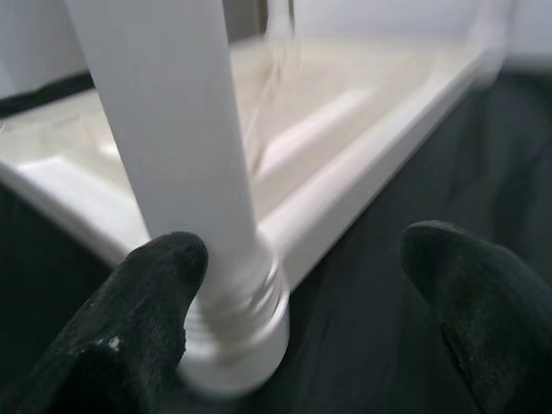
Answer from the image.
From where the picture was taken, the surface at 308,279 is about 6.7 inches away.
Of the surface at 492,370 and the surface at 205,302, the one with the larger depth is the surface at 205,302.
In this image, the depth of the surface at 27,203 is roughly 9.8 inches.
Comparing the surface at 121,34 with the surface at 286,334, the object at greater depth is the surface at 286,334.
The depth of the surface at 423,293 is 3.5 inches.
